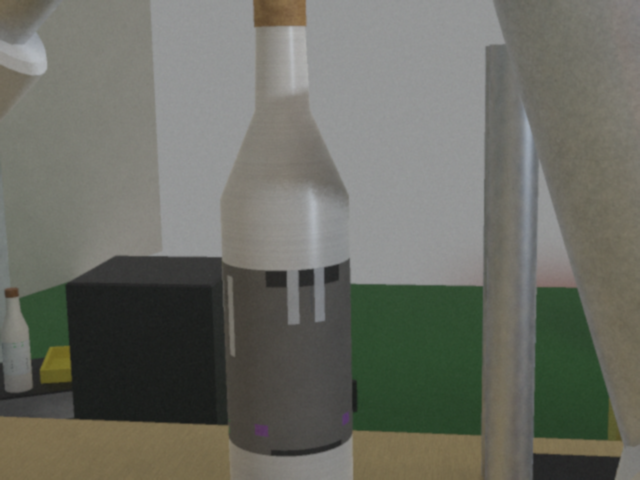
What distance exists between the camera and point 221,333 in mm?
1710

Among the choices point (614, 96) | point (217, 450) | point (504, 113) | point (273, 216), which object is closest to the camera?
point (614, 96)

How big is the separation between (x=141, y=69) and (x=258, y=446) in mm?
5423

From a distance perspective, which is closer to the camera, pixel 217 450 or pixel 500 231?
pixel 500 231

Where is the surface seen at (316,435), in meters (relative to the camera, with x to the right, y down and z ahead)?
(-0.002, 0.113, 0.583)

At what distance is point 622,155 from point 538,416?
315.1 centimetres

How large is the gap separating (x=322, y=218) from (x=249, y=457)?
0.15m

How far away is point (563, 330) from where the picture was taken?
422.3 centimetres

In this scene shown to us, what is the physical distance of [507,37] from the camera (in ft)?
0.77

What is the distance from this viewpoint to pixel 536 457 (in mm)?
633

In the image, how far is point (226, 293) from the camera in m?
0.59

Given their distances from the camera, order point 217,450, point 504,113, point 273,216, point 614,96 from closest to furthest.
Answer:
point 614,96, point 504,113, point 273,216, point 217,450

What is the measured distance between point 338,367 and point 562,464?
0.16 meters

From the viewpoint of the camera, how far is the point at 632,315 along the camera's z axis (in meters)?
0.22

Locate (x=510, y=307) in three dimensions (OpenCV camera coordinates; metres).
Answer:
(0.078, 0.028, 0.413)

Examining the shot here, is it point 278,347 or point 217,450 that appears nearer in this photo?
point 278,347

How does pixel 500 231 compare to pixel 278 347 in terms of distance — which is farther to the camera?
pixel 278 347

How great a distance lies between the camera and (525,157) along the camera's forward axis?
0.40 metres

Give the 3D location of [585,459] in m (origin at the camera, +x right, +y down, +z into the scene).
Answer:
(0.166, 0.137, 0.628)

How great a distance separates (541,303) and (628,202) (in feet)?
15.01

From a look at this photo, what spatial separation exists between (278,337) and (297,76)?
0.485 feet

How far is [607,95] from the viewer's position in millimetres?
212

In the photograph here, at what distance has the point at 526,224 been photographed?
0.41 metres
